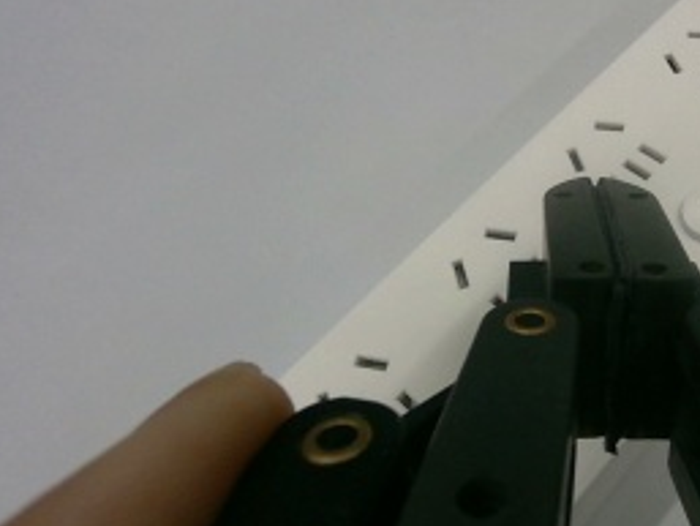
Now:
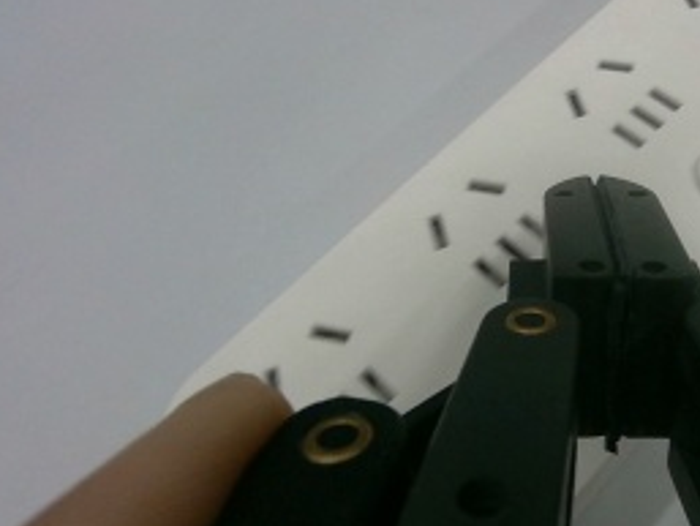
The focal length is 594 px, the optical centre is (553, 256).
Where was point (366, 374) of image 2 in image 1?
[401, 397]
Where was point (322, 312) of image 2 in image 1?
[363, 345]
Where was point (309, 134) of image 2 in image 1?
[345, 191]
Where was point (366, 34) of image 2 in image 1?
[393, 100]
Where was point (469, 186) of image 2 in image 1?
[485, 234]
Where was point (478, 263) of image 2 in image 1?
[495, 298]
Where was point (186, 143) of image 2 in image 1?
[239, 201]
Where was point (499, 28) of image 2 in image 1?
[510, 91]
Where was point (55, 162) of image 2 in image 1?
[128, 221]
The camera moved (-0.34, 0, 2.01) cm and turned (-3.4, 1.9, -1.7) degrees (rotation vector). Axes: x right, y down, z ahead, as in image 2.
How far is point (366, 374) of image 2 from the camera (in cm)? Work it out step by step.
Same point in image 1: (401, 397)
Lens distortion: small
With the camera's turn undone = (401, 397) rotated by (3.4, -1.9, 1.7) degrees = (378, 357)
Parallax in y = 357 − 374 = -17 px
Pixels from centre = 357 − 256 = 101 px
Depth = (focal length × move down − pixels from centre × move ahead) ÷ parallax = (594 × 0 − 101 × 2.01) ÷ (-17) = (0 − 203.01) ÷ (-17) = -203.01 ÷ (-17) = 11.9 cm
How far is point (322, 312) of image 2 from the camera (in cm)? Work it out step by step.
Same point in image 1: (363, 345)
Lens distortion: small
With the camera's turn undone = (363, 345) rotated by (3.4, -1.9, 1.7) degrees = (340, 304)
Parallax in x = 340 − 322 = 18 px
Pixels from centre = 340 − 553 = -213 px
Depth = (focal length × move right − pixels from centre × move ahead) ÷ parallax = (594 × (-0.34) − (-213) × 2.01) ÷ 18 = (-201.96 − (-428.13)) ÷ 18 = 226.17 ÷ 18 = 12.6 cm
